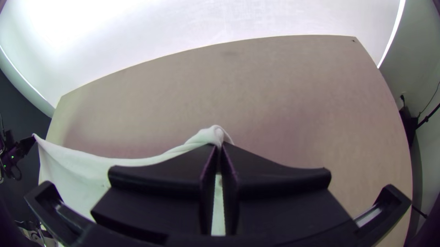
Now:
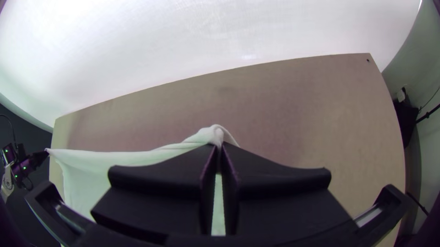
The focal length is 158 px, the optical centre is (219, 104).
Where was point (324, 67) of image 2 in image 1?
[312, 41]
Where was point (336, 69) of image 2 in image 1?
[323, 43]
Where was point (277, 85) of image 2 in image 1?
[272, 51]
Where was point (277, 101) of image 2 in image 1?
[272, 60]
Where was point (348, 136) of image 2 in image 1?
[337, 88]
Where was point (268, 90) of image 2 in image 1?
[265, 53]
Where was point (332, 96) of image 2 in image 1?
[319, 59]
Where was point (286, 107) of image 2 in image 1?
[280, 64]
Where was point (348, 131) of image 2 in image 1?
[337, 84]
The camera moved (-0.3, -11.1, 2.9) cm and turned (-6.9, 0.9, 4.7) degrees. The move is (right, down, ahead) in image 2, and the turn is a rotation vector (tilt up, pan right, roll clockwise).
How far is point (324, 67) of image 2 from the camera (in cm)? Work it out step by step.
In image 1: (312, 41)
Lens distortion: too large to triangulate
Depth ≈ 21.8 cm
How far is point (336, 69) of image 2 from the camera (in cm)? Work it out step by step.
In image 1: (323, 43)
Lens distortion: too large to triangulate
Depth ≈ 20.9 cm
